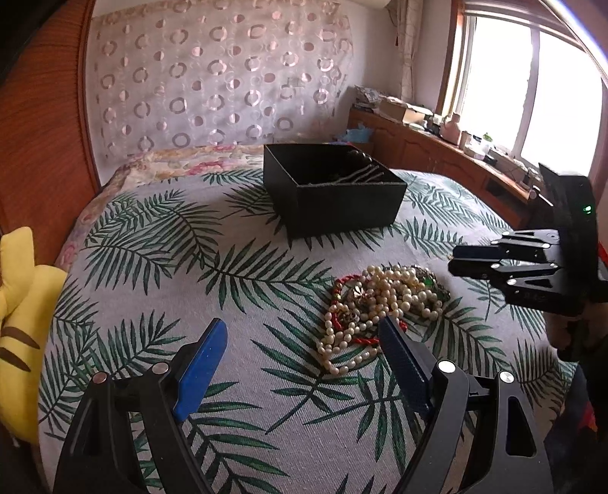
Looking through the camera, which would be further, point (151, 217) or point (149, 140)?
point (149, 140)

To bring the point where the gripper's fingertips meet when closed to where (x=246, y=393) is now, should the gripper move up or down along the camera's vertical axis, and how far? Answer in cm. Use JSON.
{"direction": "down", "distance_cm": 4.5}

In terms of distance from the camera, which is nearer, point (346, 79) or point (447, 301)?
point (447, 301)

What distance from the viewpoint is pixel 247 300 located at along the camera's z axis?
16.8 centimetres

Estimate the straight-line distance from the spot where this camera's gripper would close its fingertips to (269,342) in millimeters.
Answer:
34

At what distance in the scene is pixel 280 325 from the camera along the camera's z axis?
15.7 cm

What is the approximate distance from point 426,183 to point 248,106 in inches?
73.20

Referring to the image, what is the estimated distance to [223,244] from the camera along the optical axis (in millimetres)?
210

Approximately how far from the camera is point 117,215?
0.23 metres

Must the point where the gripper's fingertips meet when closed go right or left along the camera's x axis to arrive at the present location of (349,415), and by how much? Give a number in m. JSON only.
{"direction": "right", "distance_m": 0.027}

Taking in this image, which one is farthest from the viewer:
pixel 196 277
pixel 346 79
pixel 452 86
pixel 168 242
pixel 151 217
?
pixel 346 79

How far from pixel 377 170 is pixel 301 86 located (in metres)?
1.99

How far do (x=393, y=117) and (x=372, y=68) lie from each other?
0.77 metres

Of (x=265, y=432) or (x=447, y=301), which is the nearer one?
(x=265, y=432)

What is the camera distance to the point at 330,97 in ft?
5.89

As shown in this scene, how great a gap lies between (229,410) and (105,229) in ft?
0.84

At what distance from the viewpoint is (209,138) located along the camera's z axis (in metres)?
1.72

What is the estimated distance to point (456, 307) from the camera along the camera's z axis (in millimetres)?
180

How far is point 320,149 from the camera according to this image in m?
0.29

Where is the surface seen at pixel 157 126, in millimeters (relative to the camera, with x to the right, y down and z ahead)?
(-1230, -1106, 1442)

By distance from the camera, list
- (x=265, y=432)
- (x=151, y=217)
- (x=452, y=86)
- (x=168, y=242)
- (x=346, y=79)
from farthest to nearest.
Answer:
(x=346, y=79) > (x=452, y=86) > (x=151, y=217) > (x=168, y=242) > (x=265, y=432)

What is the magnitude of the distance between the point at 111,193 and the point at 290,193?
3.240 feet

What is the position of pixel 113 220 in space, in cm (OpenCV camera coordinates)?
(-24.3, -4.9, 22.2)

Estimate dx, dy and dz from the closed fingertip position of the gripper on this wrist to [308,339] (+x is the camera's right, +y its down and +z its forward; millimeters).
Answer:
(3, 20, 20)

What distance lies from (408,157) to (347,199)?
1.63m

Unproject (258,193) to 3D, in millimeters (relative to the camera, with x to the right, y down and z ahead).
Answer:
(-57, -82, 284)

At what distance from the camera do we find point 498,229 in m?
0.31
